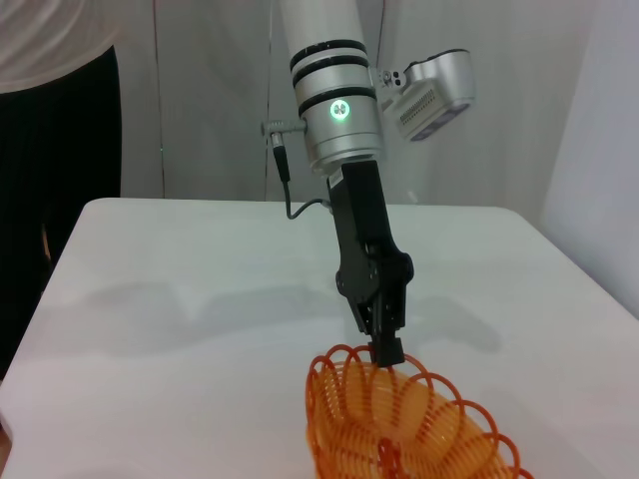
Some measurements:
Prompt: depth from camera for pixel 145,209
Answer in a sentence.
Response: The depth is 0.78m.

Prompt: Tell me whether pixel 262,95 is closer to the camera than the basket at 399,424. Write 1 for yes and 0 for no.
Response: 0

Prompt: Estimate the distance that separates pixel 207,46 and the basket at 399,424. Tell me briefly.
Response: Straight line: 1.82m.

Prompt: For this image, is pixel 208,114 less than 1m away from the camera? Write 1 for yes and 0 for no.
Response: 0

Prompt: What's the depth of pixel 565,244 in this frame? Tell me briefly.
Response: Close to 0.86m.

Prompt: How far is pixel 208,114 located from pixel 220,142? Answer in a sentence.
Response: That's roughly 0.11m.

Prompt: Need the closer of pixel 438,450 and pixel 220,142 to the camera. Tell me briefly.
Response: pixel 438,450

